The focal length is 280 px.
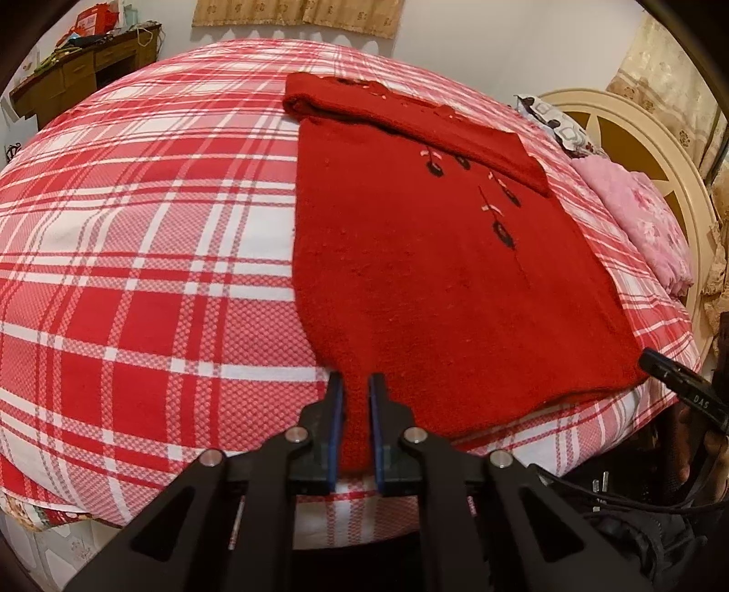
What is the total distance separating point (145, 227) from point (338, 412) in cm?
15.2

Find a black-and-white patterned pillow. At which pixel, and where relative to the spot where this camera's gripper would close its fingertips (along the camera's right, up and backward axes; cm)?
(553, 121), offset (87.7, 87.5, -65.4)

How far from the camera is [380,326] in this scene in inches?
5.12

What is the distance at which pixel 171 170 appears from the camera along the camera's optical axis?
0.500 ft

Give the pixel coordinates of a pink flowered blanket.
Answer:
[646,223]

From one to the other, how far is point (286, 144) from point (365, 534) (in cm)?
26.6

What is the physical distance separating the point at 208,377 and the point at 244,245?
0.238 feet

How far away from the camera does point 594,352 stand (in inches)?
6.40

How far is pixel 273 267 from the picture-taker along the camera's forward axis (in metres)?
0.137

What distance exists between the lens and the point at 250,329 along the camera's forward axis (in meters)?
0.120

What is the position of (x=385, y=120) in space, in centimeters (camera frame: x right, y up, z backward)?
(3.0, 19.2, -23.4)

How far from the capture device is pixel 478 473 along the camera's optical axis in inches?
2.50

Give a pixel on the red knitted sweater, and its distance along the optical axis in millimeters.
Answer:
(433, 283), 150 millimeters

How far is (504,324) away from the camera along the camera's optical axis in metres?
0.150

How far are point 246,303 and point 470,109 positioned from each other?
697 mm

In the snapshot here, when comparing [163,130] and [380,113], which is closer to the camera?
[163,130]

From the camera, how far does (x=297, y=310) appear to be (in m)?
0.129

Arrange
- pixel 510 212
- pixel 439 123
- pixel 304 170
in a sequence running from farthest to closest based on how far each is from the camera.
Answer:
pixel 439 123
pixel 510 212
pixel 304 170

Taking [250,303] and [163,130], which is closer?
[250,303]

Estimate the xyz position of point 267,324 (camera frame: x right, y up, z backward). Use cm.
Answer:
(-4.0, -0.7, -12.3)
